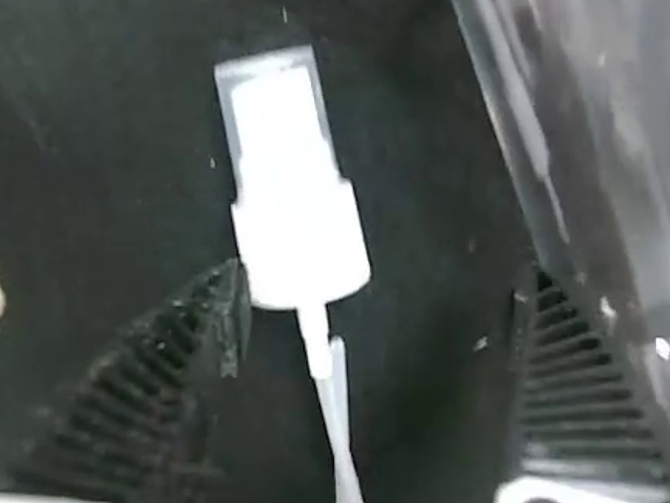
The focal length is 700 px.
[request] Measure how far the surface at (644,31) and the surface at (93,121) are from each other. In inches, please. No need to be exact. Just the number.
[reply] 4
[request] Given the surface at (625,372) and the surface at (644,31), return the one farther from the camera.
[reply] surface at (644,31)
[request] What depth would a depth sensor at the camera report for the surface at (468,59)? In inches, please. No need to be exact. Just the number.
[reply] 5
[request] the surface at (627,127) or the surface at (574,412) nearer to camera
[reply] surface at (574,412)
[request] does the surface at (163,39) sit further than 8.7 inches away from the lens
Return a boolean.
[reply] false
[request] What is the distance between the camera and the surface at (93,121)? In inches, please. No need to be exact. Just the number.
[reply] 5
